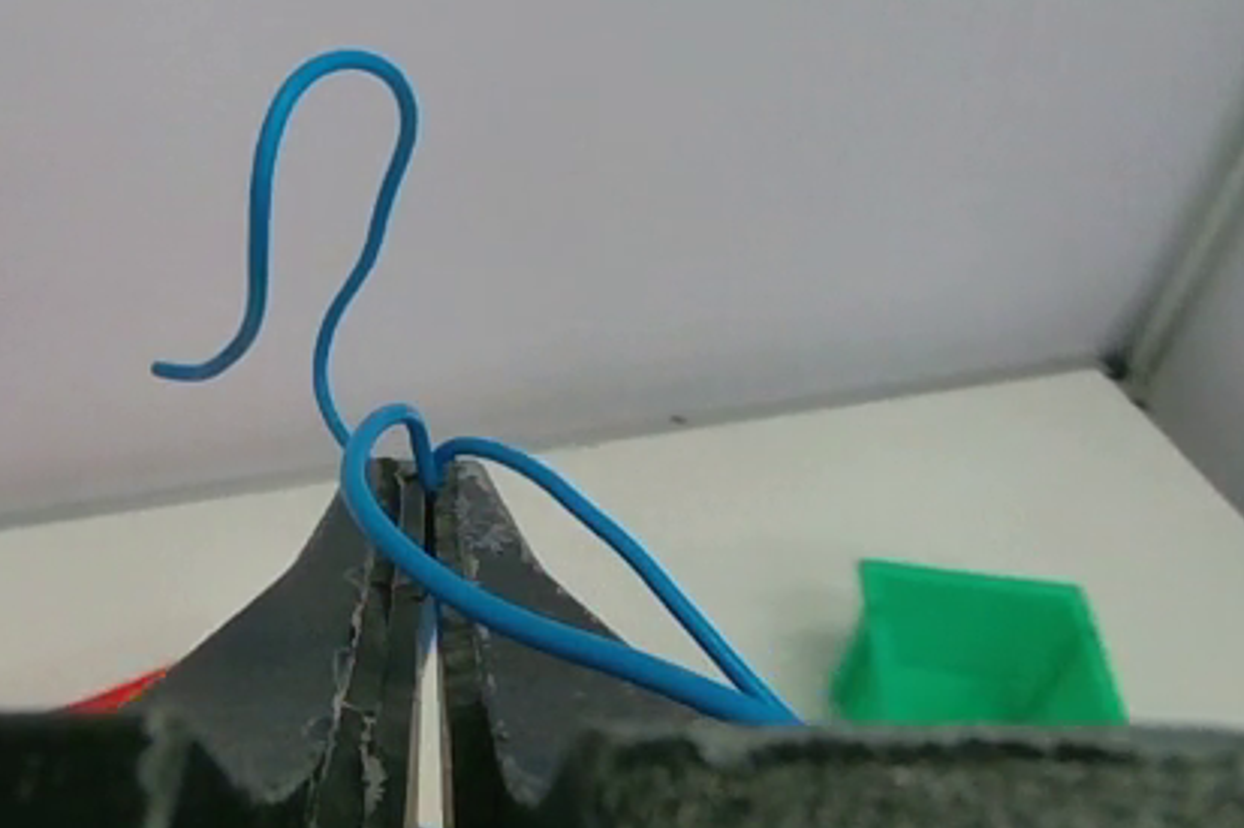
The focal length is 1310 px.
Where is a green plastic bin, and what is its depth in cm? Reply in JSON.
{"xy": [977, 648], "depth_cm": 70.7}
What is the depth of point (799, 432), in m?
0.889
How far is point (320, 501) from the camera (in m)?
0.808
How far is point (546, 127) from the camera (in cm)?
72.0
